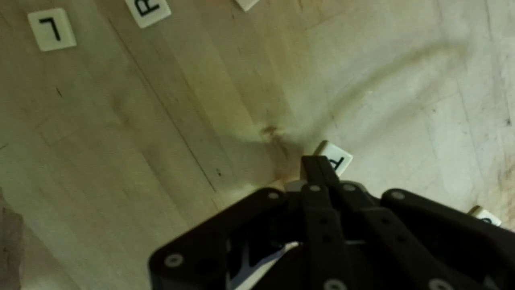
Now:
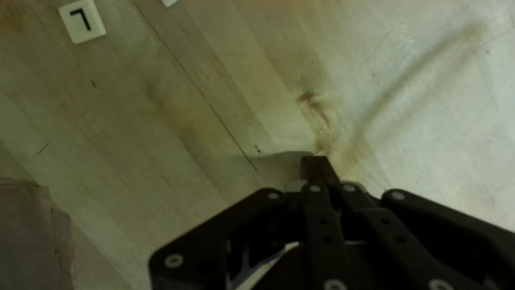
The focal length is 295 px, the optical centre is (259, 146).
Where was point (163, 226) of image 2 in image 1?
[119, 234]
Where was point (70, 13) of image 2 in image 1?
[39, 21]
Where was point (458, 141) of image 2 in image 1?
[400, 184]
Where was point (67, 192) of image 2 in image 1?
[21, 194]
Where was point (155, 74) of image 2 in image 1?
[123, 90]
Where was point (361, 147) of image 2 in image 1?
hidden
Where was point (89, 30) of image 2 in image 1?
[58, 39]
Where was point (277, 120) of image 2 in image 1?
[239, 147]
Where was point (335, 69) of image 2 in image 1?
[298, 108]
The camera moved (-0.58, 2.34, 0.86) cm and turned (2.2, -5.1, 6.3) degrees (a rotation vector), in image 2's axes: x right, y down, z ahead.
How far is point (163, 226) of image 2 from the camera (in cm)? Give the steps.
Same point in image 1: (119, 234)
Lens distortion: small
With the camera's turn undone = (119, 234) rotated by (-2.2, 5.1, -6.3) degrees = (159, 256)
Parallax in y = 256 − 226 = 30 px
Pixels from centre = 256 − 146 = 110 px
Depth = (focal length × move down − pixels from centre × move ahead) ÷ parallax = (295 × 2.34 − 110 × 0.86) ÷ 30 = (690.3 − 94.6) ÷ 30 = 595.7 ÷ 30 = 19.9 cm
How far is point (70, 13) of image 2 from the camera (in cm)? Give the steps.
Same point in image 1: (39, 21)
Lens distortion: small
With the camera's turn undone = (39, 21) rotated by (-2.2, 5.1, -6.3) degrees = (69, 63)
Parallax in y = 63 − 13 = 50 px
Pixels from centre = 63 − 146 = -83 px
Depth = (focal length × move down − pixels from centre × move ahead) ÷ parallax = (295 × 2.34 − (-83) × 0.86) ÷ 50 = (690.3 − (-71.38)) ÷ 50 = 761.68 ÷ 50 = 15.2 cm
